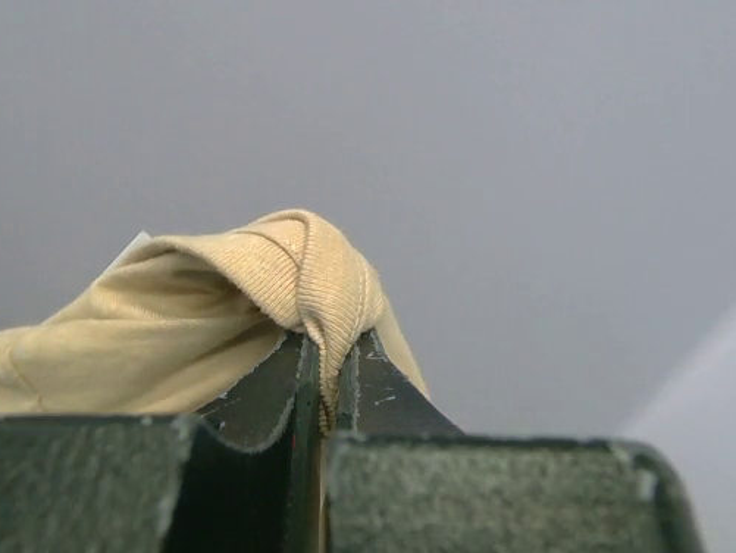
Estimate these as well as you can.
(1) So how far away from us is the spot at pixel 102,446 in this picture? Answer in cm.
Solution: 3.3 cm
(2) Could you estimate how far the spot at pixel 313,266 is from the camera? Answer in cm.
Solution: 12.6 cm
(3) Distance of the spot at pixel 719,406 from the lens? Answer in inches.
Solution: 33.8 in
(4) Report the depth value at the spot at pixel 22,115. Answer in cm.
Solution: 34.8 cm
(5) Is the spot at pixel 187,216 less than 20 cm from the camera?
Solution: no
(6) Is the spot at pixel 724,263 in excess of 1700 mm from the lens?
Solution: no
